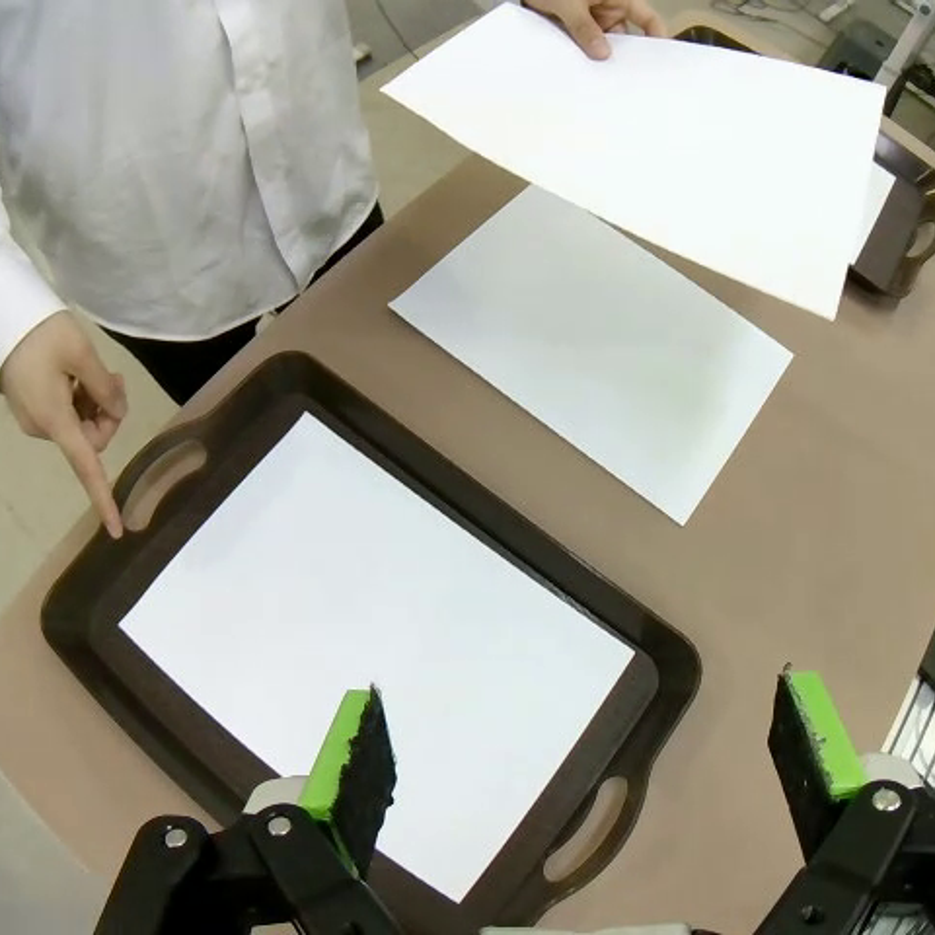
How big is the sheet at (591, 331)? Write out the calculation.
Physical span ~ 29.2 cm
Endpoints: (468, 240), (738, 441)
Span in pixels = sqrt((738 - 468)**2 + (441 - 240)**2) = 337 px
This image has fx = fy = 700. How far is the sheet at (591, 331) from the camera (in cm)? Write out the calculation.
Depth = focal length * physical span / span in pixels = 700 * 29.2 / 337 = 60.7 cm
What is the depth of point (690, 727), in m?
0.471
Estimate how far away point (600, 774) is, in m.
0.446
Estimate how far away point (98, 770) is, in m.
0.389
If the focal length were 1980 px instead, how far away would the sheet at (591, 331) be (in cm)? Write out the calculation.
Depth = focal length * physical span / span in pixels = 1980 * 29.2 / 337 = 171.6 cm
